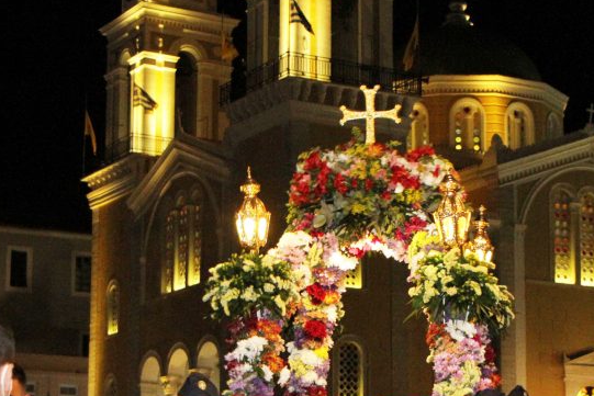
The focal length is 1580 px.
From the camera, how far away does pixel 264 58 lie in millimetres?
41298

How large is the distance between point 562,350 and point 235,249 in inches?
367

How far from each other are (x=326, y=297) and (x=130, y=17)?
33991mm

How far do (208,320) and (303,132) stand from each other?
20.8ft

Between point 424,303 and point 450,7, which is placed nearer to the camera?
point 424,303

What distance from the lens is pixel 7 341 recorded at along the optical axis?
462cm

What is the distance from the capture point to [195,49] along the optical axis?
4973 cm

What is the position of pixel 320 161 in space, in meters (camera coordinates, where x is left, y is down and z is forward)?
(-0.24, -0.38, 16.62)

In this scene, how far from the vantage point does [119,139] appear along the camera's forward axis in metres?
50.2

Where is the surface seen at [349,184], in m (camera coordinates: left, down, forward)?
(-0.55, -0.14, 16.43)

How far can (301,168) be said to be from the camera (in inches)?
664

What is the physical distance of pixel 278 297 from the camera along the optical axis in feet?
52.1

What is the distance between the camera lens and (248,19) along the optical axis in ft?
139

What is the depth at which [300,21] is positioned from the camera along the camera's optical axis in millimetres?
39410

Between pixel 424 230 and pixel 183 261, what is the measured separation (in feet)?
97.3

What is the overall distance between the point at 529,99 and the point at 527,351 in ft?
34.0

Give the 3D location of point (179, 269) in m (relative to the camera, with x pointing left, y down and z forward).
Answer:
(3.42, 2.08, 45.96)

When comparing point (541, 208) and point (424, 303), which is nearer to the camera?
point (424, 303)

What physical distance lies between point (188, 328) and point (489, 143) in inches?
433

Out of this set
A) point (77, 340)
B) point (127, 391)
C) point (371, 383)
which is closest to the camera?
point (371, 383)

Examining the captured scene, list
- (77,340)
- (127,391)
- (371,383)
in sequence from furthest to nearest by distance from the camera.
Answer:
1. (77,340)
2. (127,391)
3. (371,383)

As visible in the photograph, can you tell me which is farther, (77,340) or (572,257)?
(77,340)

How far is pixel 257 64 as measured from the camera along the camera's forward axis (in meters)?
41.6
